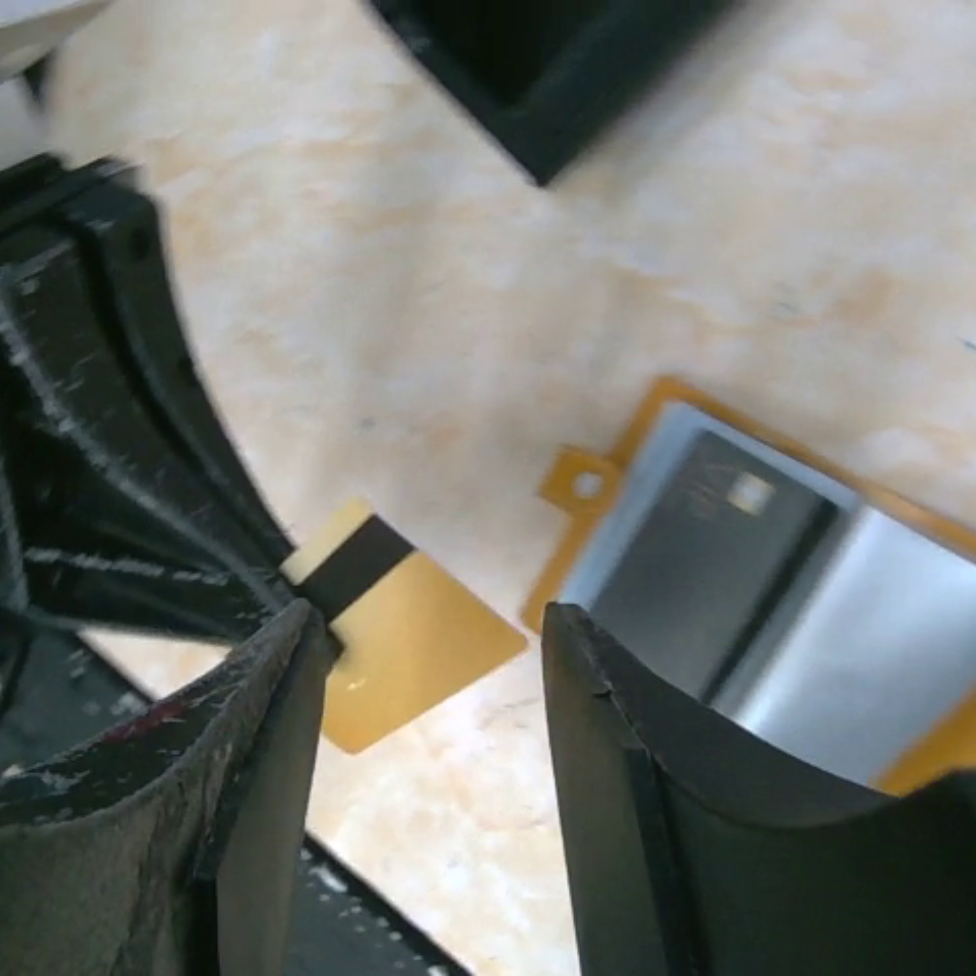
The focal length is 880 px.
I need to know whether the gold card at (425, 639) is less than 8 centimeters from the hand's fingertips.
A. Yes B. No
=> A
